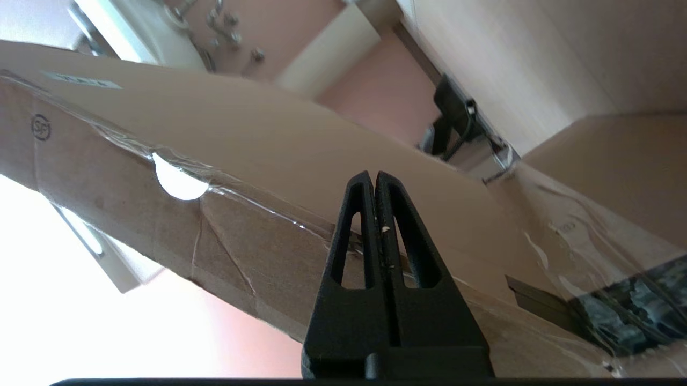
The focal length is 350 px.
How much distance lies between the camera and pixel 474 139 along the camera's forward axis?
1.20 meters

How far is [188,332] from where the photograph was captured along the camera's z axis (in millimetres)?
1735

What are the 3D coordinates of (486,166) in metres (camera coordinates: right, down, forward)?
(0.464, -0.092, 1.134)

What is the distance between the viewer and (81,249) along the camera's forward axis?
174.4 cm

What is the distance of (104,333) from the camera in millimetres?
1789

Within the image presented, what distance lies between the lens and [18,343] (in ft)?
5.73

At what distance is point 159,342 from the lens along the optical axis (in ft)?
5.78

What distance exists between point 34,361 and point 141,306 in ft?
2.04

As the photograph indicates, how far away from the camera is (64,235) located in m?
1.73

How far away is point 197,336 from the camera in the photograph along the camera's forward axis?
1730mm

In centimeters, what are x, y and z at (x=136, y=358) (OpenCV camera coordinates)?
(-108.9, 85.5, 178.6)

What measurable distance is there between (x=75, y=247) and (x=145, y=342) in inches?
23.81

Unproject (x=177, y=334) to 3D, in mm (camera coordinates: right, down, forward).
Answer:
(-851, 710, 1744)

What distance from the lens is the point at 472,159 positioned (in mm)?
1191
